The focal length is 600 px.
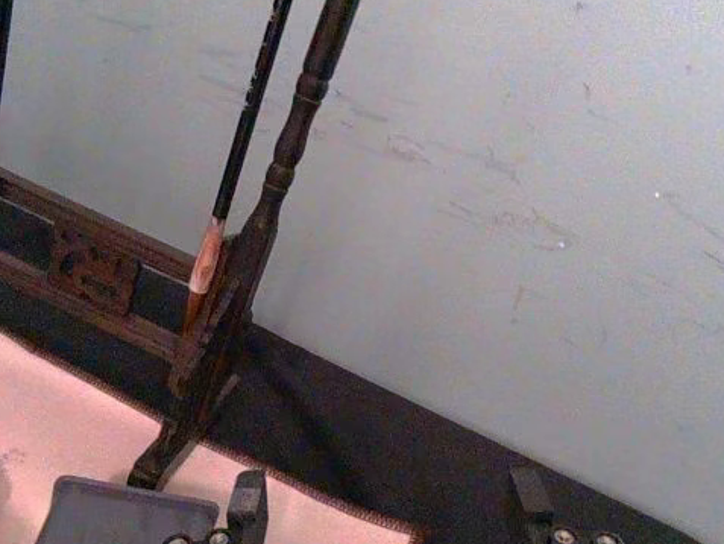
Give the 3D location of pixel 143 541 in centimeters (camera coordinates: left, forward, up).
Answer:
(8.0, 21.2, -9.8)

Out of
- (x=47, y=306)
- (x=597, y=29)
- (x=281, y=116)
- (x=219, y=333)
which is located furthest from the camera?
(x=281, y=116)

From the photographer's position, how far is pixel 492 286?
1.357 ft

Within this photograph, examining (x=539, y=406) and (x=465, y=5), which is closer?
(x=465, y=5)

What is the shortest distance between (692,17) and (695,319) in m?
0.181

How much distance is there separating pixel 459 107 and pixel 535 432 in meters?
0.237

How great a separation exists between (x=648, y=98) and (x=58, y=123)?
1.381ft

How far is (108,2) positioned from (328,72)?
268 mm

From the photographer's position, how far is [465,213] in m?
0.405

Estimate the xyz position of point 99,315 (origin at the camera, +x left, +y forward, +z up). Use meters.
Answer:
(0.136, 0.308, -0.023)

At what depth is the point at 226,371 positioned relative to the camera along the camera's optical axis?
334mm

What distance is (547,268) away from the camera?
0.400 m

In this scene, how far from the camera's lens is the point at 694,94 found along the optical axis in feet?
1.141

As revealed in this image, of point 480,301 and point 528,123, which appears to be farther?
point 480,301

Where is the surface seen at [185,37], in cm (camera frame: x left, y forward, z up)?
(12.2, 42.0, 16.3)

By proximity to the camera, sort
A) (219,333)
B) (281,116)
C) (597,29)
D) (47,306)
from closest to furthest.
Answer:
1. (219,333)
2. (597,29)
3. (47,306)
4. (281,116)

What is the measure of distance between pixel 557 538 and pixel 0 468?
0.256 metres

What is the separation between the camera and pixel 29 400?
12.34 inches

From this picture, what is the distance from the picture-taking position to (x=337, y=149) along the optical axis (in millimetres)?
415

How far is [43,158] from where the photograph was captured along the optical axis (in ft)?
1.578

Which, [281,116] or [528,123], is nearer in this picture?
[528,123]

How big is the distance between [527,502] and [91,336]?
313 millimetres

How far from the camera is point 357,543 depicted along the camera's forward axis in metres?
0.298
